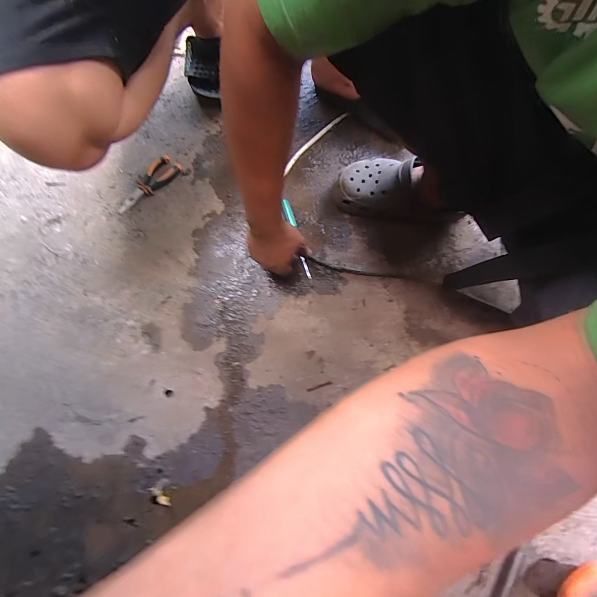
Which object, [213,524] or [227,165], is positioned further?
[227,165]

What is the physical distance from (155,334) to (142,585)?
1.744 ft

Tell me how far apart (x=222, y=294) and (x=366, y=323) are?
0.894 feet

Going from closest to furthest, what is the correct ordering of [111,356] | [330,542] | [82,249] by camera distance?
[330,542] < [111,356] < [82,249]

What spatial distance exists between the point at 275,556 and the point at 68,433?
59.8 centimetres

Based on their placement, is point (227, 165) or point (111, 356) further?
point (227, 165)

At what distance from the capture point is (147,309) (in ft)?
1.91

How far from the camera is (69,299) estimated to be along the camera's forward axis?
0.59 metres

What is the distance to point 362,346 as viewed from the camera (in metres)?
0.54

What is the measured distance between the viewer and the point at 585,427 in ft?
0.44

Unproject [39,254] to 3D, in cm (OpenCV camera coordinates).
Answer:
(-50.7, -8.8, 61.5)

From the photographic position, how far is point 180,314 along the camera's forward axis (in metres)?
0.58

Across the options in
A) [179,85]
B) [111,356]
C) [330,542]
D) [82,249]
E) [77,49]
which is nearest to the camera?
[330,542]

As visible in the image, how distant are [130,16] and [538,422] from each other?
23.51 inches

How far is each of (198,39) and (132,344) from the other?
0.64 m

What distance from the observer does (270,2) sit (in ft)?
0.69

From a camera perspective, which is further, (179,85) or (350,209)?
(179,85)

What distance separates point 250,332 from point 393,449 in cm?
46.5

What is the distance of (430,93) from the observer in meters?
0.65

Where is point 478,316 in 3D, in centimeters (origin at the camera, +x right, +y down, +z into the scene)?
(33.1, 3.1, 55.3)

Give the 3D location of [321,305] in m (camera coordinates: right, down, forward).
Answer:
(0.044, 0.011, 0.567)

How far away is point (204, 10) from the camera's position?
57.4cm

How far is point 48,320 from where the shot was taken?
0.58 metres
